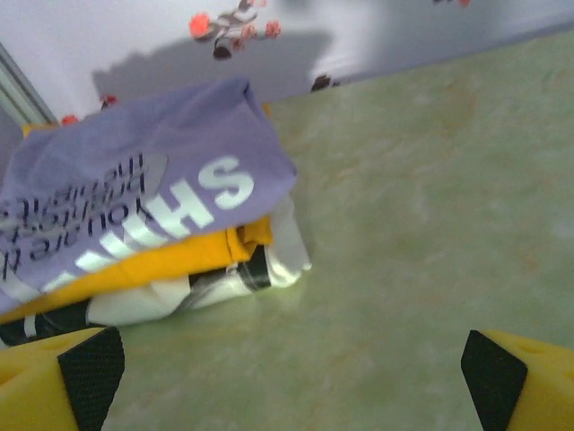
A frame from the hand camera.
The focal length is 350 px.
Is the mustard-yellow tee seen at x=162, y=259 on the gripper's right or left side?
Left.
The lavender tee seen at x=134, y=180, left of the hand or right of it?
Left.
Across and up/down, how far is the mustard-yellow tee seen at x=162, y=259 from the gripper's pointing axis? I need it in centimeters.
Left 8.7 centimeters, then down 6.9 centimeters.
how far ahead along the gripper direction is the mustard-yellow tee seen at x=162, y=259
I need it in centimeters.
12.2 centimeters.
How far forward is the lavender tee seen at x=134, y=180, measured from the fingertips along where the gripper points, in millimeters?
133 millimeters.
